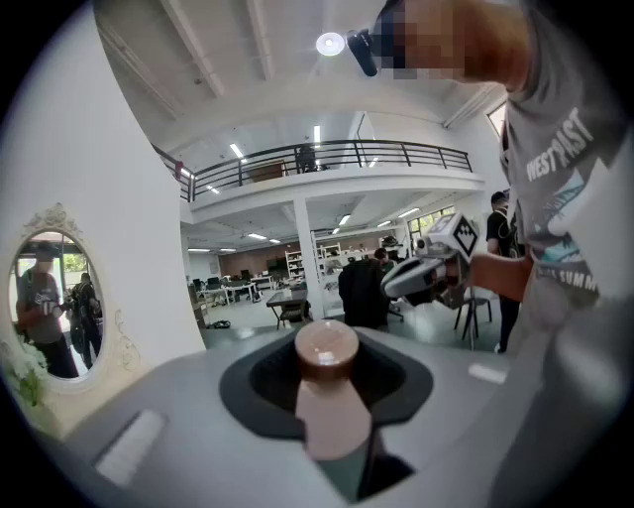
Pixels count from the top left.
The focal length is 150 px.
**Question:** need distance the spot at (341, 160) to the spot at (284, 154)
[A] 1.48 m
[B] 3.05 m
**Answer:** A

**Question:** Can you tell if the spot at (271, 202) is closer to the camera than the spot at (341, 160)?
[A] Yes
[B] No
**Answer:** A

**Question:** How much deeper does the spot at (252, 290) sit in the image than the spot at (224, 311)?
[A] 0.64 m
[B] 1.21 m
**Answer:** B

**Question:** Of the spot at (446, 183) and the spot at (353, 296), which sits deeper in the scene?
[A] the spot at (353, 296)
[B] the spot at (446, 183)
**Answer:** B

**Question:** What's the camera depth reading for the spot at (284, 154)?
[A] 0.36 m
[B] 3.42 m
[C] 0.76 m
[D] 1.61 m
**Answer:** B

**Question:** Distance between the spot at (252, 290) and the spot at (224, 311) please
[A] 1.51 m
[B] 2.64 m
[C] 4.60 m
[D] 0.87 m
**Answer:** A

